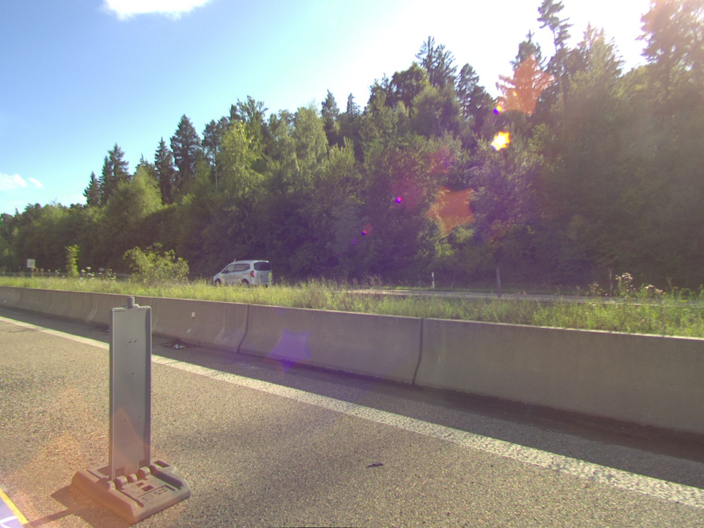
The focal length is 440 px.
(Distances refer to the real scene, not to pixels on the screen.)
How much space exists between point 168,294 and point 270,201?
27.3 m

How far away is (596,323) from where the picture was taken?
4822 mm

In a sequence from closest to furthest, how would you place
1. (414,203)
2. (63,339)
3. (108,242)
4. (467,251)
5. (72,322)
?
(63,339), (72,322), (467,251), (414,203), (108,242)

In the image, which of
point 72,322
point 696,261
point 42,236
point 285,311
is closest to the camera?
point 285,311

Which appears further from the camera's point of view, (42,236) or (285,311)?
(42,236)

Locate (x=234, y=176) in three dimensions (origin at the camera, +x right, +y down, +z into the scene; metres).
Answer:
(-11.29, -8.13, 41.39)

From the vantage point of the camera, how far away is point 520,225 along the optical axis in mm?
27511

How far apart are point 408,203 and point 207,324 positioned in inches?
985

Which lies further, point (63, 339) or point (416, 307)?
point (63, 339)

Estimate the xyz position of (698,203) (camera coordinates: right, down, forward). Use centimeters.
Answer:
(1479, -250, 1995)

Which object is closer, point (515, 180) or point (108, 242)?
point (515, 180)

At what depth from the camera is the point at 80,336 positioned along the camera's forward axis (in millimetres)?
9468

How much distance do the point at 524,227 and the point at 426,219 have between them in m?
6.78

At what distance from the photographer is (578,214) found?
26436 mm

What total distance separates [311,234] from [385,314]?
32.5 m

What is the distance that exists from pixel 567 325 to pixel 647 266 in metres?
21.9

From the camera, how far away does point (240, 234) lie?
4373 centimetres

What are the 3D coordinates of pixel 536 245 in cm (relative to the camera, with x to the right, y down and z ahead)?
(1048, -104, 2595)

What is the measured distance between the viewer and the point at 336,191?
33807 mm

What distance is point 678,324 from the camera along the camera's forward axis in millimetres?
4407

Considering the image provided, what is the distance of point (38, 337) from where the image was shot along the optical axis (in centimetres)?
939

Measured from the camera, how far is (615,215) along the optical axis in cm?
2417

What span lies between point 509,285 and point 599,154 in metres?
8.39
